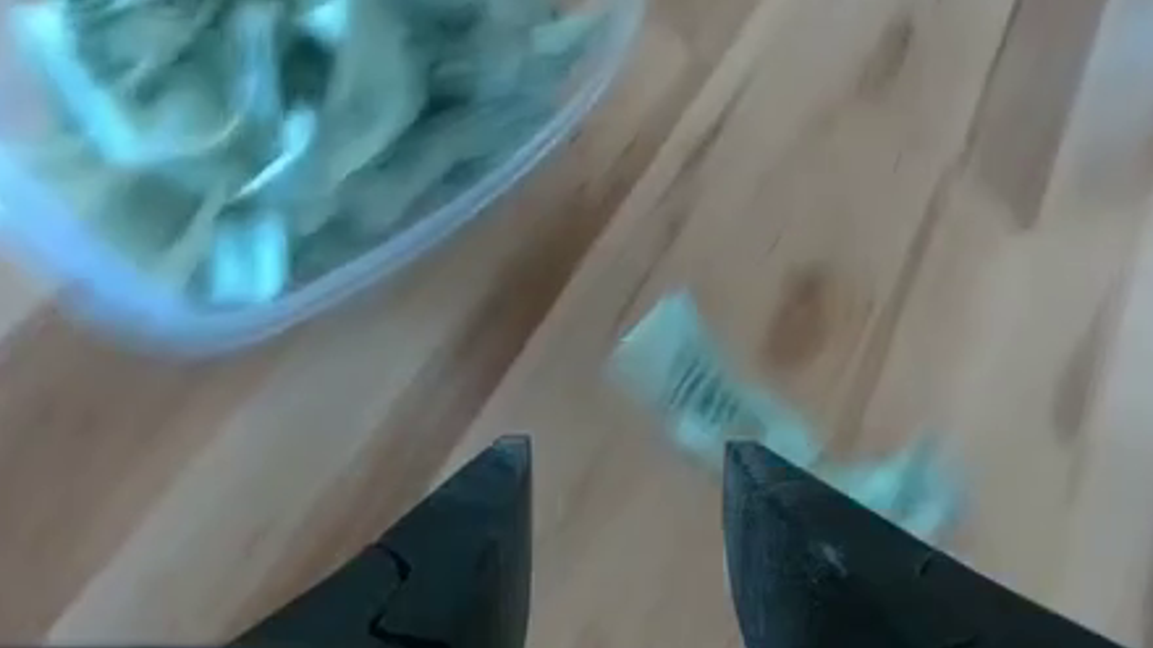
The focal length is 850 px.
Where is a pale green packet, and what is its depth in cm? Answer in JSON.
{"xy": [669, 365], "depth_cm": 21.9}
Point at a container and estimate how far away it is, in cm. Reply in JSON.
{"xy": [6, 203], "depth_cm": 13.5}
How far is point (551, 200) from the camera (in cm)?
22.8
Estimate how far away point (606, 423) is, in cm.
21.6
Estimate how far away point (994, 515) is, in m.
0.262
